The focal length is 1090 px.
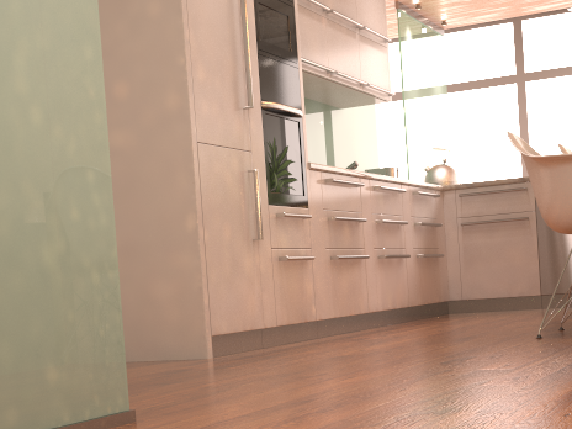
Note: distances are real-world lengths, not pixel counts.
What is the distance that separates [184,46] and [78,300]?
244 cm

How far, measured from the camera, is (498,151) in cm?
1274

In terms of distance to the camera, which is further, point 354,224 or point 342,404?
point 354,224

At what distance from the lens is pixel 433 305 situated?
735 cm

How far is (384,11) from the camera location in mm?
7868

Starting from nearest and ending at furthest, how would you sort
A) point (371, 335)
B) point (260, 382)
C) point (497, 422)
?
point (497, 422)
point (260, 382)
point (371, 335)

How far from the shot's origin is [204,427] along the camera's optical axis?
222 centimetres

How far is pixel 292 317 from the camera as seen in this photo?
17.3 feet

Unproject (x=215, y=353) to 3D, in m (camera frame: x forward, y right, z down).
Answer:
(4.56, -0.30, 0.59)

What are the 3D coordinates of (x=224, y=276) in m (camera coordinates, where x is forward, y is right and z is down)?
(4.67, -0.26, 0.27)

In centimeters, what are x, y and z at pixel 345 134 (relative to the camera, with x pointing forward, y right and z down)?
(805, 43, -57)

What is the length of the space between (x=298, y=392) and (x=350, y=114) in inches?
217

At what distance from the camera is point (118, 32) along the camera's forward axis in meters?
4.70

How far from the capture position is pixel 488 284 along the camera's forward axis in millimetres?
7532

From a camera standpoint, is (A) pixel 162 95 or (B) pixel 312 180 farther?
(B) pixel 312 180

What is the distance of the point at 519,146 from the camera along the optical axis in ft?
14.7

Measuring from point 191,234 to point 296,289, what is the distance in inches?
38.1

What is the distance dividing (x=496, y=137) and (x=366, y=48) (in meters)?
5.61

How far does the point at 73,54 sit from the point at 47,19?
0.10m

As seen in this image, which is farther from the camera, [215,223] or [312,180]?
[312,180]

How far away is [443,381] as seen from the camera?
2839 millimetres

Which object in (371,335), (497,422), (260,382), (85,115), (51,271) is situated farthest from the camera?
(371,335)

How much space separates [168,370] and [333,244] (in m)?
2.01
